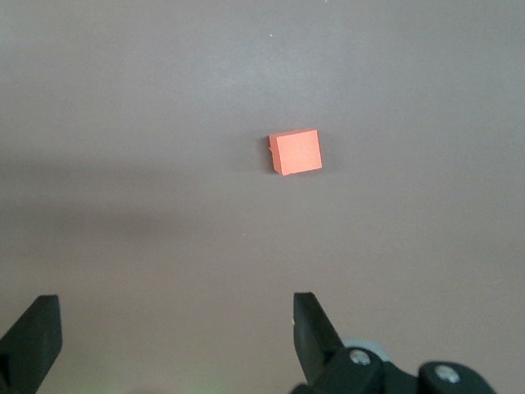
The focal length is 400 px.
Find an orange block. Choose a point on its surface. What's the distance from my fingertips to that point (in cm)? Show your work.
Where the fingertips would meet: at (178, 299), depth ≈ 16.4 cm
Orange block: at (296, 148), depth ≈ 59.3 cm
Forward = object depth - fingertip depth = 59.3 - 16.4 = 42.9 cm
Right of the fingertips ≈ 14.9 cm
Down from the fingertips ≈ -6.9 cm
Total distance = √(forward² + right² + down²) = √(42.9² + 14.9² + (-6.9)²) = 45.9 cm
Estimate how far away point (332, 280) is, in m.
0.681
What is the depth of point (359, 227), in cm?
67.1
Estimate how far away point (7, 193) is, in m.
0.649
